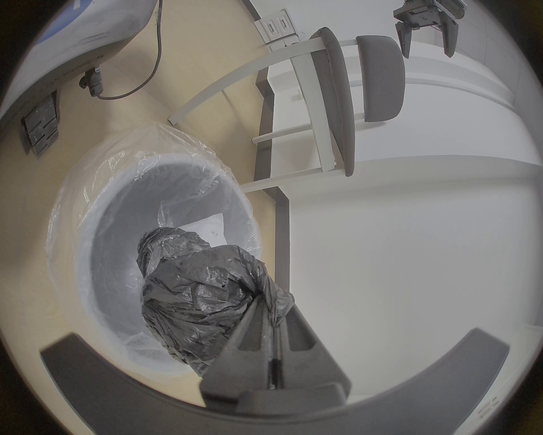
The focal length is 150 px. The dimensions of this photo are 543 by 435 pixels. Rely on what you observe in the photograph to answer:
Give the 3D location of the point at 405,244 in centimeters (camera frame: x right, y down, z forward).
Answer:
(70.4, 13.6, 59.7)

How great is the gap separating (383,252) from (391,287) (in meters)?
0.186

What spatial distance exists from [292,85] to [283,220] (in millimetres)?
1051

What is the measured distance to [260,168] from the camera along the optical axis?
74.2 cm

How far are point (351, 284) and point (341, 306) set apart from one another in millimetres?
125

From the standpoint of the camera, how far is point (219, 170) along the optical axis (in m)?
0.175

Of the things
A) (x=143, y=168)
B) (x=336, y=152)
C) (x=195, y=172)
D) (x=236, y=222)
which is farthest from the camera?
(x=336, y=152)

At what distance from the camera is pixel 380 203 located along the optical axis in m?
0.707

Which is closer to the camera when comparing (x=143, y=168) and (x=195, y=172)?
(x=143, y=168)

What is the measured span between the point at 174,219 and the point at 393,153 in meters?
0.792

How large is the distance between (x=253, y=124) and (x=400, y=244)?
107.5 centimetres

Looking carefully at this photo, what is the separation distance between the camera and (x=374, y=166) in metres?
0.565

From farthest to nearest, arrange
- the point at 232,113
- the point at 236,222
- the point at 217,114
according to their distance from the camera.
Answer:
the point at 232,113, the point at 217,114, the point at 236,222

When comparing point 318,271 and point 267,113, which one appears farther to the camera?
point 267,113

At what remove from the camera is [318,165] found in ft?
2.063

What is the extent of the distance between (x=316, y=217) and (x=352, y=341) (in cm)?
72.2

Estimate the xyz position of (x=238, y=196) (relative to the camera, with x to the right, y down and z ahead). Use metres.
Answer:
(-0.049, -0.033, 0.213)

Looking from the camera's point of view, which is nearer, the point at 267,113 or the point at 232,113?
the point at 232,113

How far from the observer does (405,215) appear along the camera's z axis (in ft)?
2.067

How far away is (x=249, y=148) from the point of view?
2.436ft

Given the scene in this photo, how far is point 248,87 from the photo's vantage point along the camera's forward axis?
75.7cm

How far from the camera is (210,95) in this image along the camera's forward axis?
0.260 metres

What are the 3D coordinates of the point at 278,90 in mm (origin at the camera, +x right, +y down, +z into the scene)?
(55, -1023, 945)
